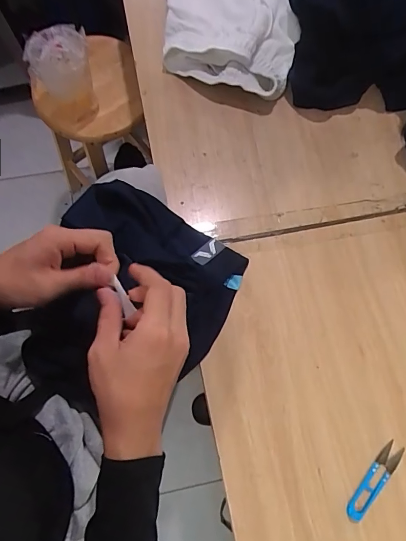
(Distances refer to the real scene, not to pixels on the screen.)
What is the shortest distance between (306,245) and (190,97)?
361 mm

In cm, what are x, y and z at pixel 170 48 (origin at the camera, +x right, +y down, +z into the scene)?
(-6.1, -41.6, 71.9)

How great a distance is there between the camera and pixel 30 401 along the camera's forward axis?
46.2cm

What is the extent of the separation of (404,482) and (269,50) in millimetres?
748

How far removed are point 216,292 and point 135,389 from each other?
0.29 metres

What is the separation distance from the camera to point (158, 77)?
2.427 ft

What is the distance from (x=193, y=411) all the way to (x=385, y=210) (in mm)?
945

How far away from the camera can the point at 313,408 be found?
0.57 metres

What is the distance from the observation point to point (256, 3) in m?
0.74

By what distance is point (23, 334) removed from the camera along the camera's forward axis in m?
0.55

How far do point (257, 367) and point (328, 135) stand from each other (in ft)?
1.44

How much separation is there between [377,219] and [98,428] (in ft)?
1.79

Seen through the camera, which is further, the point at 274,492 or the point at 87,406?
the point at 274,492

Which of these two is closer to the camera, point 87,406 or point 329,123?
point 87,406

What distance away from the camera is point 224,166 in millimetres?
685

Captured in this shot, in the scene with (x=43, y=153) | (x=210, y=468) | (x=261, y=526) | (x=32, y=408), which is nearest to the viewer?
(x=32, y=408)

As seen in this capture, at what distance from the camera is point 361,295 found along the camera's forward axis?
24.16 inches

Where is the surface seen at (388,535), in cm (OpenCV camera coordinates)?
(25.3, 36.2, 52.5)

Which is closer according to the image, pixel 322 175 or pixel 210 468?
pixel 322 175

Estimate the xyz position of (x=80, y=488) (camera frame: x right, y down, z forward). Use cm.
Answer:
(-14.4, 25.7, 45.3)

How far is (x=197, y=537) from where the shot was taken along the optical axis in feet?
4.06

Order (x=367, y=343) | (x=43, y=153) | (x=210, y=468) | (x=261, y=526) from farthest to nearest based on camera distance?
(x=43, y=153) > (x=210, y=468) > (x=367, y=343) > (x=261, y=526)

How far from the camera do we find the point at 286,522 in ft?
1.72
